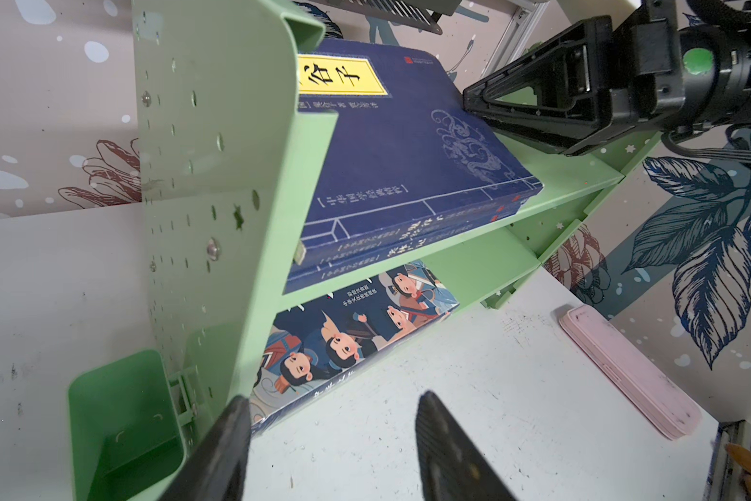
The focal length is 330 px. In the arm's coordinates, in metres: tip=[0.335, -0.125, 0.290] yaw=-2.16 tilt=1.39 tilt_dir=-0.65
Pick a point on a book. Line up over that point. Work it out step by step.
Book: at (418, 164)
Spot straight below the gripper: below the picture
Offset right in the picture ≈ 0.043 m
Offset up in the picture ≈ 0.110 m
Picture right, in the arm's axes = (cos(yaw), sin(yaw)) = (cos(-2.16), sin(-2.16)) = (-0.556, -0.831)
Picture up, in the arm's axes = (-sin(yaw), cos(yaw)) = (0.831, -0.556)
Move = offset right × picture right + offset up × picture up = 0.043 × (-0.556, -0.831) + 0.110 × (0.831, -0.556) = (0.068, -0.097) m
Target = tip + move = (0.335, -0.125) + (0.068, -0.097) = (0.403, -0.222) m
Length of the move = √(0.068² + (-0.097)²) = 0.118 m
Lined up before moving (within 0.02 m)? 0.118 ≥ 0.02, so no
